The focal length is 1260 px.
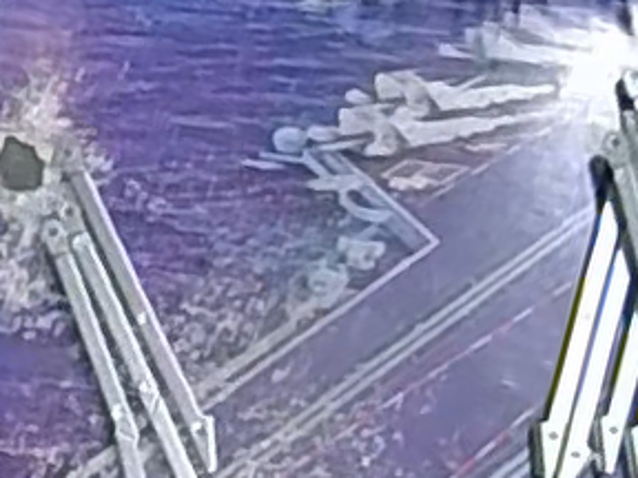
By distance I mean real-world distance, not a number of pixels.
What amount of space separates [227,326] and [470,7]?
0.109 m

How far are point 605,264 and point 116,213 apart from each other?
0.402 ft

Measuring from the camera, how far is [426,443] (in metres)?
0.299

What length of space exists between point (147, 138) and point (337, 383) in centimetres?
8.1

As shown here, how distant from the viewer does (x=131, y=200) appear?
318 mm

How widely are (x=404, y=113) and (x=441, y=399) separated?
7.5 centimetres

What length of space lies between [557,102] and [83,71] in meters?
0.124

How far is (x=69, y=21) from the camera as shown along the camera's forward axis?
0.334 m

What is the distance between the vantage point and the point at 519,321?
310 millimetres

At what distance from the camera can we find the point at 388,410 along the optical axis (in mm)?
301

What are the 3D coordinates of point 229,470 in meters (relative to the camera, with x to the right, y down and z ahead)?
(-0.021, 0.054, 0.295)

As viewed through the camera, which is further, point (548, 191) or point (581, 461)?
point (548, 191)

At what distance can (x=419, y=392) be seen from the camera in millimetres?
303

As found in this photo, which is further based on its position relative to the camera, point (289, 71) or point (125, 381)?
point (289, 71)

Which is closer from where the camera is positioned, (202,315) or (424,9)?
(202,315)

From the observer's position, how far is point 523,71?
1.088 feet

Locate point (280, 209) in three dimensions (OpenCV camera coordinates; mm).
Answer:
(-10, -8, 318)

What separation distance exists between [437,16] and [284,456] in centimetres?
12.4

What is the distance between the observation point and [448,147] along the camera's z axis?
32.4 centimetres

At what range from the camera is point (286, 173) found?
12.68 inches

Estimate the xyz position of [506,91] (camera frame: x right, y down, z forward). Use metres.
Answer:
(0.049, -0.038, 0.329)
